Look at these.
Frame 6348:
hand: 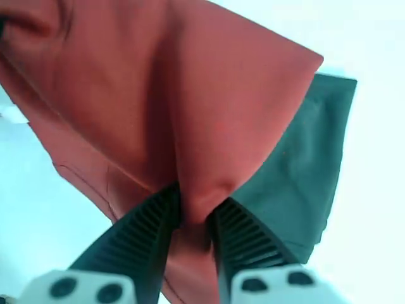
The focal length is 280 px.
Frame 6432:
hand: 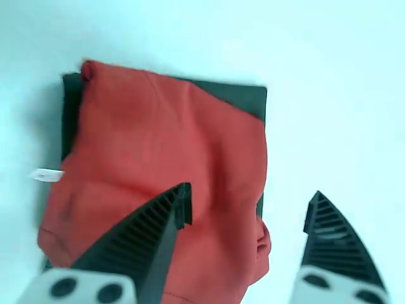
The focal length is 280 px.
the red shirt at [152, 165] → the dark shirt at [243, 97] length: 9.1 centimeters
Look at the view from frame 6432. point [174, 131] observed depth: 20.0 centimeters
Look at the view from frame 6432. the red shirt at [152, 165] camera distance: 19.5 centimeters
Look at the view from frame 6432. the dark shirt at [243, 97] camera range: 22.7 centimeters
